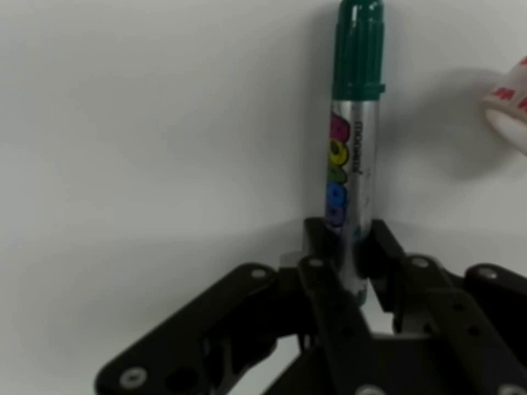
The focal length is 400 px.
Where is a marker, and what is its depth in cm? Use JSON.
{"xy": [354, 159], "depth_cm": 14.3}
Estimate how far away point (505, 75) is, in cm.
15.0
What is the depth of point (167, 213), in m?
0.170
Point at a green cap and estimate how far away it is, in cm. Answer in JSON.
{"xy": [358, 52], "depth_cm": 13.2}
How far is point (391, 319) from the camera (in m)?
0.188
